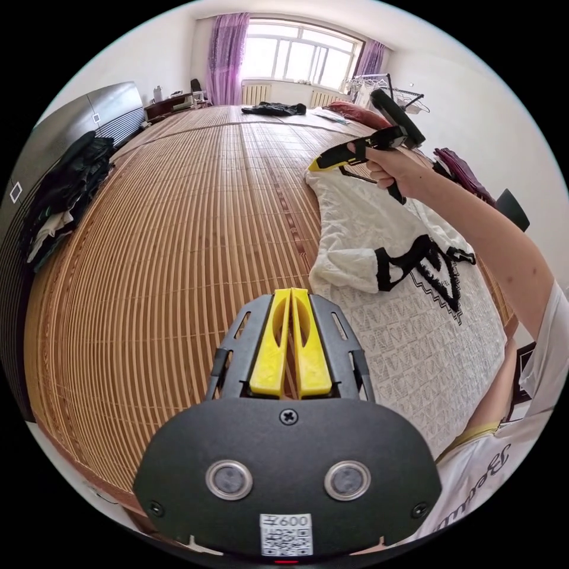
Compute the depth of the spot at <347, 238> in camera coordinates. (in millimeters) 246 millimeters
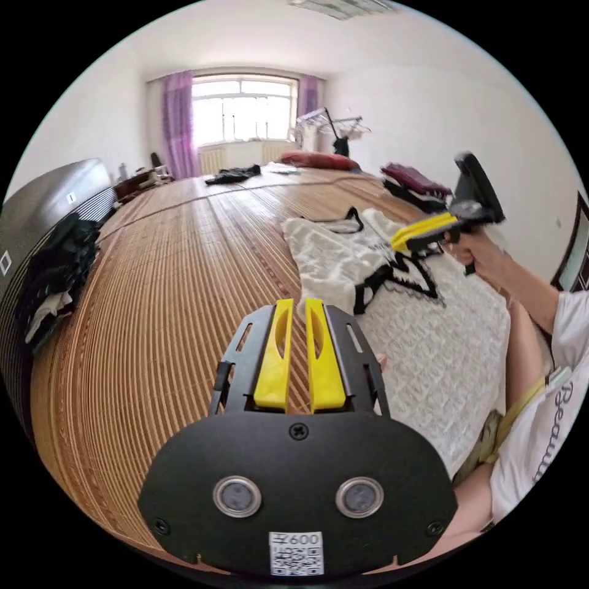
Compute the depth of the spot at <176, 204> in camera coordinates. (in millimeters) 662 millimeters
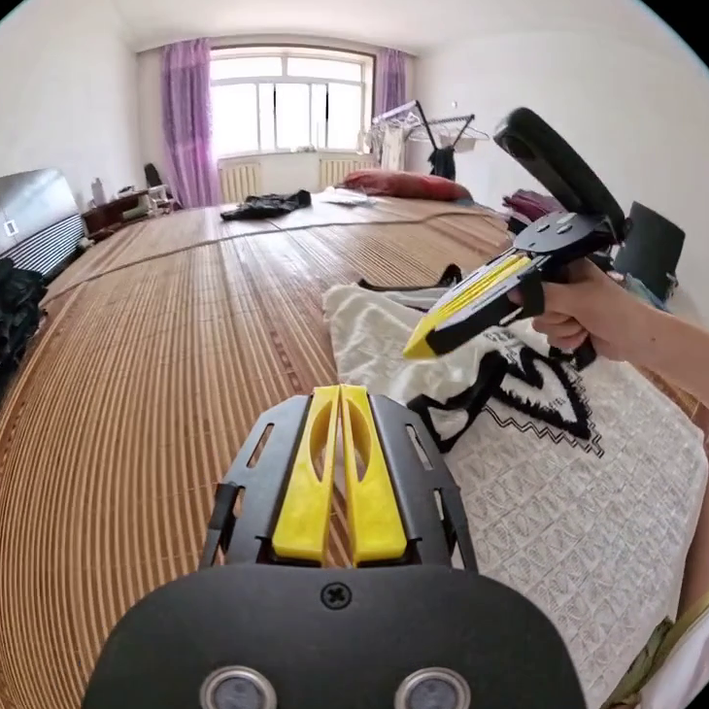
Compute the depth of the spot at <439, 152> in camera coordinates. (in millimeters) 2549 millimeters
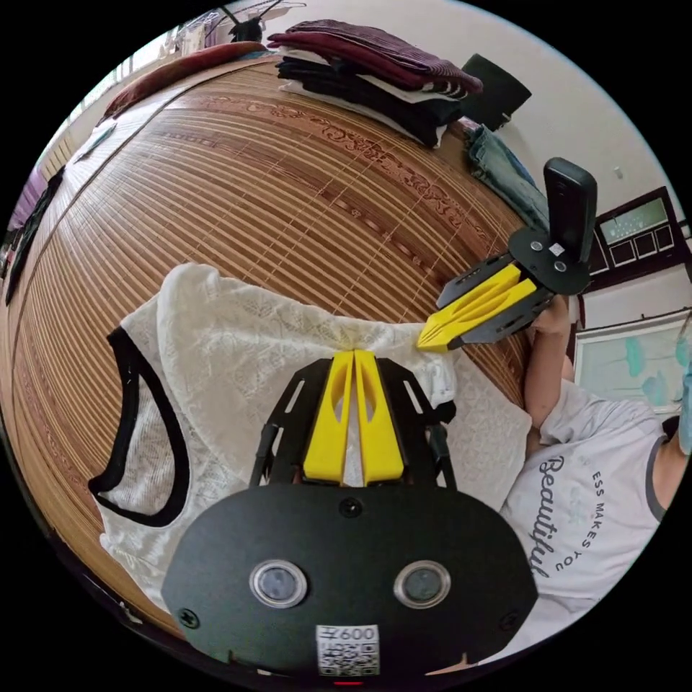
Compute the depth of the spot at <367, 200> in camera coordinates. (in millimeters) 217 millimeters
